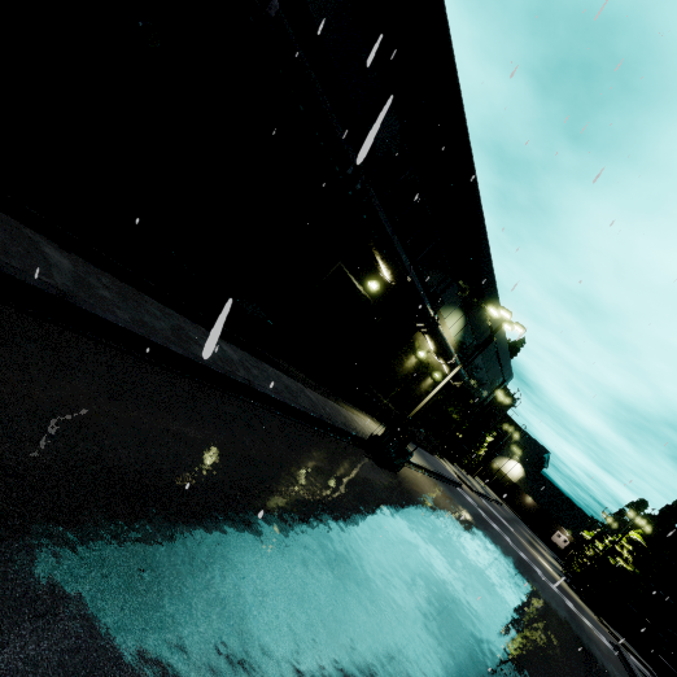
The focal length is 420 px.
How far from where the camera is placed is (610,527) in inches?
2625

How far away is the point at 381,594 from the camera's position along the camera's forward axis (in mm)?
7269

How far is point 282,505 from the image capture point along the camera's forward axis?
279 inches

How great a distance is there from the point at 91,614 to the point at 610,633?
1945 inches

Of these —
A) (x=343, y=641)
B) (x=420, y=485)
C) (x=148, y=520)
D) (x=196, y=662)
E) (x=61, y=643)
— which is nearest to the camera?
(x=61, y=643)

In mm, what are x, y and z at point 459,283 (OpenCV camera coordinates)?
(6364, -2759, 22169)

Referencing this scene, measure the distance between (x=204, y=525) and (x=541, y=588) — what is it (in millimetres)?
27991

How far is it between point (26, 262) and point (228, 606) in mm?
5867

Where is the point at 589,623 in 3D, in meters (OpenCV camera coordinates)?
(18.63, 21.35, 30.39)

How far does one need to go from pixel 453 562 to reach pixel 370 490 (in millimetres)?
3910

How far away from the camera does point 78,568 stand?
3289mm

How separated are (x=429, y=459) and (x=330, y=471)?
25038 mm

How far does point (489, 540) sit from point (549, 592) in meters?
6.86

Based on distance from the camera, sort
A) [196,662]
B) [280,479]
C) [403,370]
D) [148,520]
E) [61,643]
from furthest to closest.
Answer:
[403,370] > [280,479] > [148,520] > [196,662] > [61,643]

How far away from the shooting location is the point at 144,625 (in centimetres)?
333

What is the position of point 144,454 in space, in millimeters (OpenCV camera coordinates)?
(-2503, 1527, 5230)

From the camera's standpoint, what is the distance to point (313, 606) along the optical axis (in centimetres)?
538

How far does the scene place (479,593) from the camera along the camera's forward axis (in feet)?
41.4

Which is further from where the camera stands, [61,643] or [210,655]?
[210,655]

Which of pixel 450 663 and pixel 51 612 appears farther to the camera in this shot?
pixel 450 663

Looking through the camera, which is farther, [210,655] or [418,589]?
[418,589]

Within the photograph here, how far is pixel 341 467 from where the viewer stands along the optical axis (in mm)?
12066

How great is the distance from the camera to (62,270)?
23.8 feet
